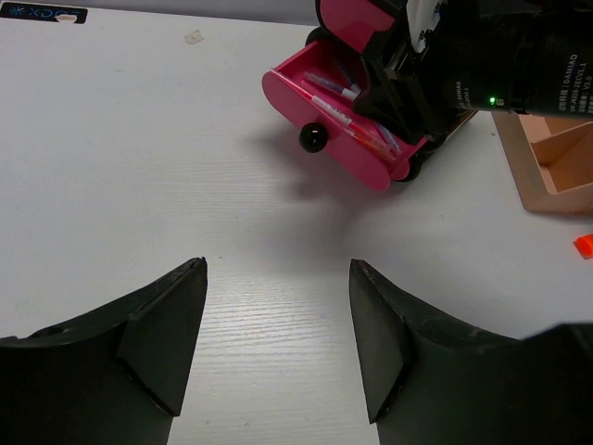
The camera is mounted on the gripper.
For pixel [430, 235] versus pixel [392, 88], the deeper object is pixel [430, 235].
